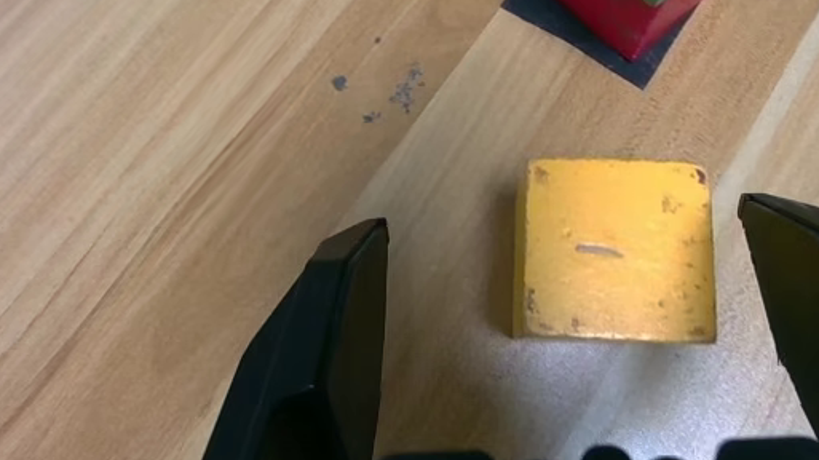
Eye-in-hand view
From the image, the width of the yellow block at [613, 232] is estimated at 4.2 cm.
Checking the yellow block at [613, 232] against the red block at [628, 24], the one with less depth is the yellow block.
